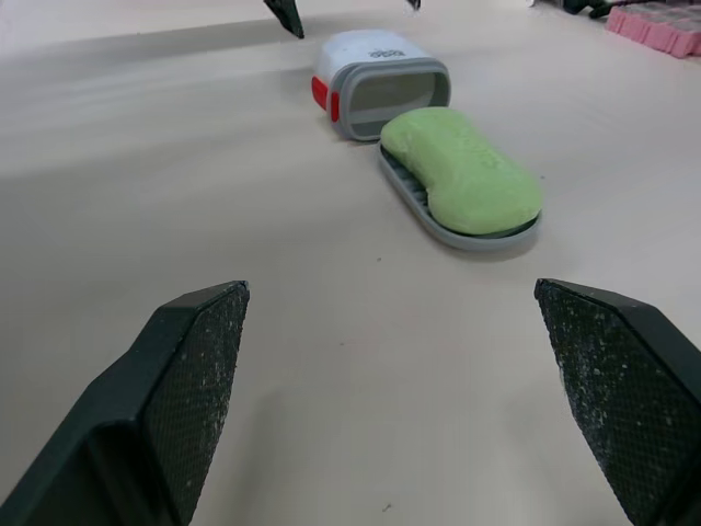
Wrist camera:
Estimate how far from the lens pixel <436, 141> is.
a: 13.0cm
b: 31.7cm
c: 8.3cm
d: 20.3cm
-> d
From where this photo was taken, how far away is pixel <133, 354>?
a: 3.8cm
b: 6.4cm
-> b
Estimate how far from the lens pixel <441, 202> is.
a: 77.2cm
b: 37.9cm
c: 157.2cm
d: 18.6cm
-> d
Compute the depth of pixel <663, 353> in camera coordinates.
a: 4.4cm
b: 13.8cm
c: 6.4cm
d: 9.4cm
-> c
